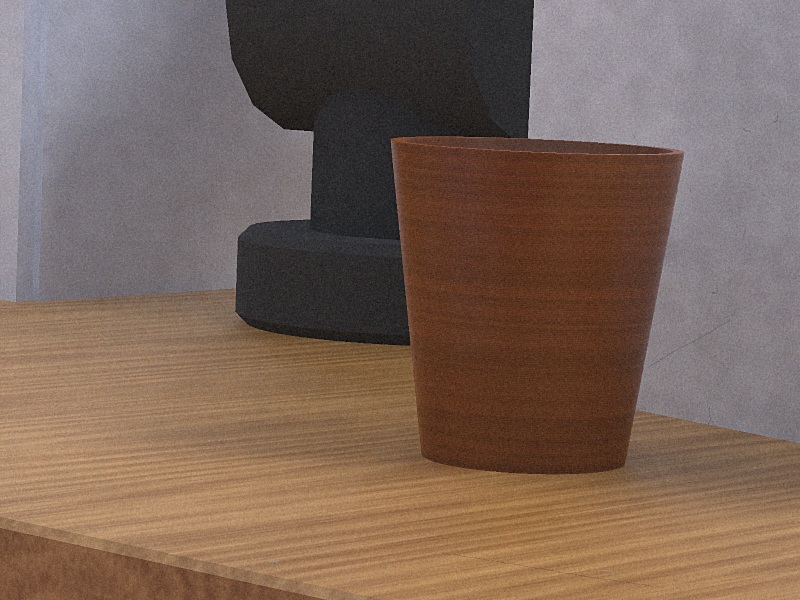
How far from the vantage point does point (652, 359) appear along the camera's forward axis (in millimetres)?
943

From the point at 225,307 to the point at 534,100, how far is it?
25.1cm

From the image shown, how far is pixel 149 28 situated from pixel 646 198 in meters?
0.46

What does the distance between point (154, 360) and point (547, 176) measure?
10.35 inches

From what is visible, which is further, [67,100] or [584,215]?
[67,100]

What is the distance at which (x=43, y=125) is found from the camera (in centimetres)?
119.0

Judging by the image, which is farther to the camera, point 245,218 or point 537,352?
point 245,218

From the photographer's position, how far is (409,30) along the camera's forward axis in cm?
109.3

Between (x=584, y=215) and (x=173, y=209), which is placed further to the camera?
(x=173, y=209)

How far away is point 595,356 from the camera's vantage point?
81.0 cm

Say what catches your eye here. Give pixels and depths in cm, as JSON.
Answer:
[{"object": "cup", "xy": [530, 294], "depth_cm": 80.2}]

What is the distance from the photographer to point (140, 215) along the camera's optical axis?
123.5 cm

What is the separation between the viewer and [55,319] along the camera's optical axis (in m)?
1.14

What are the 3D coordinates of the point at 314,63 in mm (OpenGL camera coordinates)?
(-30, 84, -1121)

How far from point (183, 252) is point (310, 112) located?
13.3 cm

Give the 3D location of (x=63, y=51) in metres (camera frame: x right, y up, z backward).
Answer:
(-0.127, 0.094, -1.194)

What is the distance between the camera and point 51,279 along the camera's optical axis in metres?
1.20

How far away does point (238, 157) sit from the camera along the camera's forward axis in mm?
1275
